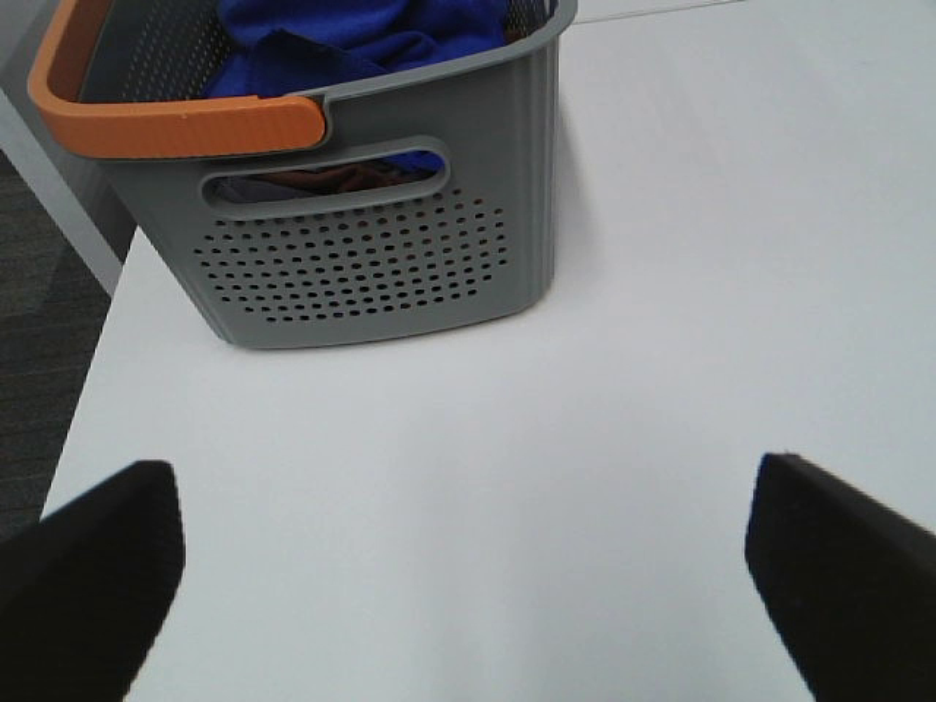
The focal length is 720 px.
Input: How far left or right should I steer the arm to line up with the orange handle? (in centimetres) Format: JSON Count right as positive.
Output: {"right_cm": -10}
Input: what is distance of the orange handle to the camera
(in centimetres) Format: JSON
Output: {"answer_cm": 31}
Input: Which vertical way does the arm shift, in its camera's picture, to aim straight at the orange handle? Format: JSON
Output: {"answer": "up"}
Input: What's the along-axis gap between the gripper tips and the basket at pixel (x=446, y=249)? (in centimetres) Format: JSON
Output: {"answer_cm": 29}
